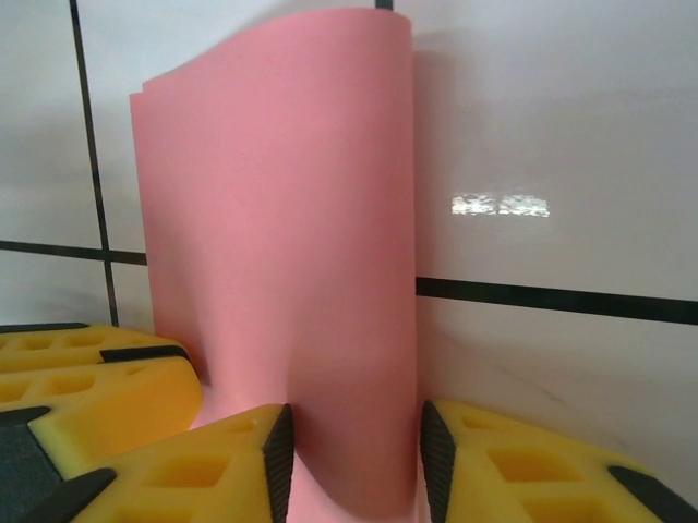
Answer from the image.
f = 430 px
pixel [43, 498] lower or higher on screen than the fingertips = lower
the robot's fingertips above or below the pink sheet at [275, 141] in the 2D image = below
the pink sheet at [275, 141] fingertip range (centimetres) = 6.2
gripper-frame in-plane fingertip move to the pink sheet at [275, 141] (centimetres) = left: 1.7 and up: 5.7
